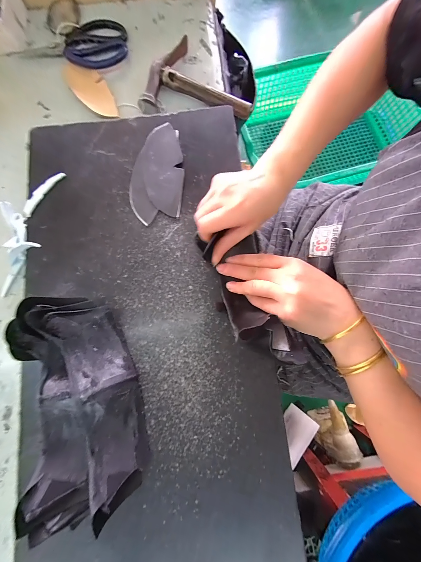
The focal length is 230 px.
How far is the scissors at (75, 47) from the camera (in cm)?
39.8
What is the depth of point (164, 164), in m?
0.32
